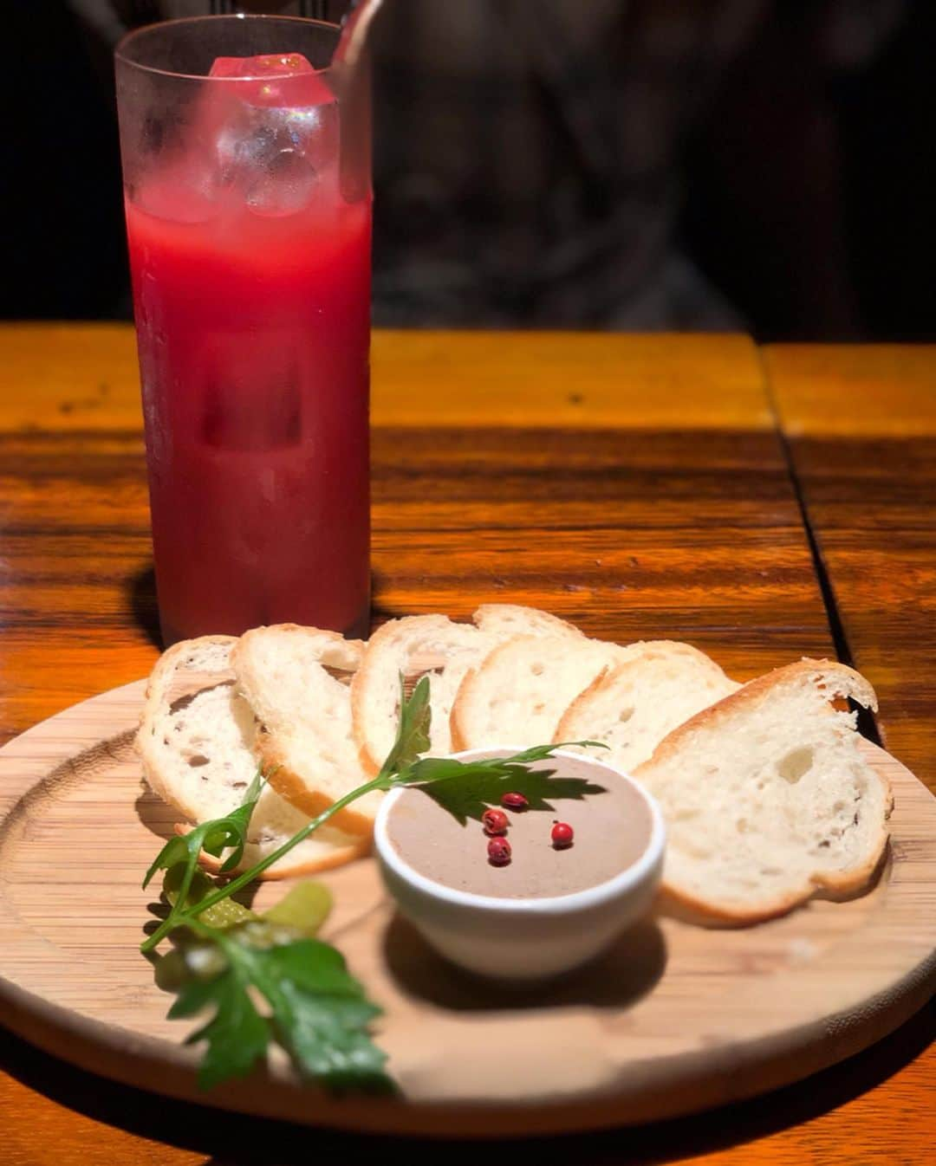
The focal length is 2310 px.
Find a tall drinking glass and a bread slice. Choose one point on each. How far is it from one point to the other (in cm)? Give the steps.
Tall drinking glass: at (252, 320), depth ≈ 59.1 cm
Bread slice: at (770, 795), depth ≈ 54.4 cm
Gap across the image ≈ 17.2 cm
Depth gap = 59.1 − 54.4 = 4.7 cm
Distance = √(gap across the image² + depth gap²) = √(17.2² + 4.7²) = 17.8 cm
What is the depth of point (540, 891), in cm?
48.0
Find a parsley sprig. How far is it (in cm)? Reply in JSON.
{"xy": [287, 939], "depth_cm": 48.6}
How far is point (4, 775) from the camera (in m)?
0.561
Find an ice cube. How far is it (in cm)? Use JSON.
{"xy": [276, 80], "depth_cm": 56.7}
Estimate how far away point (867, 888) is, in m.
0.523
